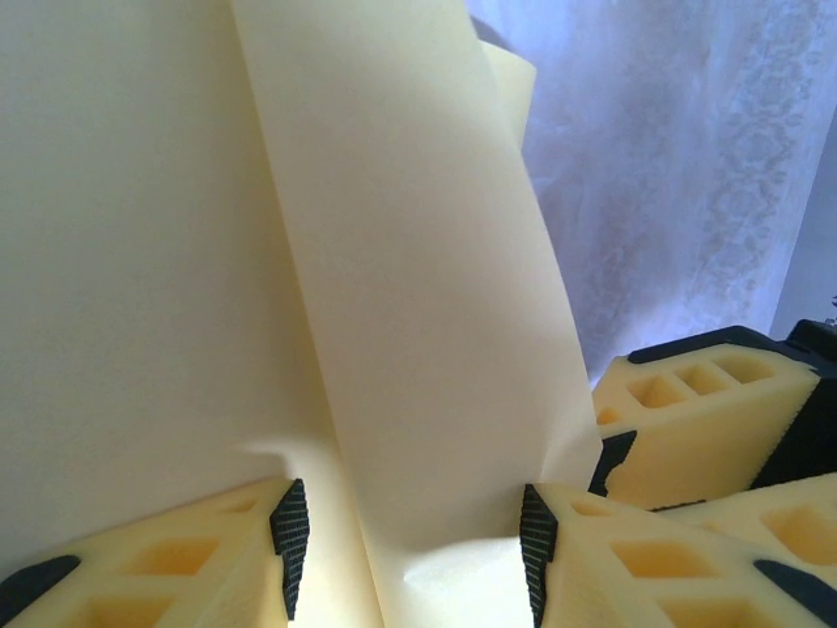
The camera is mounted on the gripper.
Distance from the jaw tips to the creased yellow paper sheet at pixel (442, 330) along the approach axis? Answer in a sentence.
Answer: The fingertips would draw even with the creased yellow paper sheet at pixel (442, 330) after a forward move of 0.9 centimetres.
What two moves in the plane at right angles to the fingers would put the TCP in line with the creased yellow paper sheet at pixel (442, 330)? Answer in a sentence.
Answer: The gripper is lined up with the creased yellow paper sheet at pixel (442, 330) once it moves 0.5 centimetres right and 3.1 centimetres up.
